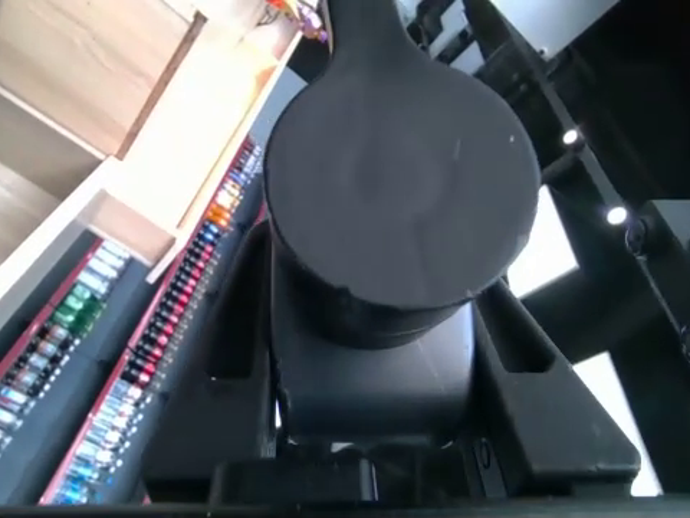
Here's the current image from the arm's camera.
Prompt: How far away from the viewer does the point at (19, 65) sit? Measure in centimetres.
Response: The point at (19, 65) sits about 71.3 centimetres away.

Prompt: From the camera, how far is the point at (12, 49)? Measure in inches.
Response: Estimated at 27.5 inches.

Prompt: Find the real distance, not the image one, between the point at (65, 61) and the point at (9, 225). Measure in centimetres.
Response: Approximately 29.3 centimetres.

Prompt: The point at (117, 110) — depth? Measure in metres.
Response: 0.756 metres or so.

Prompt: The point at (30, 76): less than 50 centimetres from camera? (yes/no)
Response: no

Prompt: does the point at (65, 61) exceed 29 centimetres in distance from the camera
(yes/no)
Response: yes

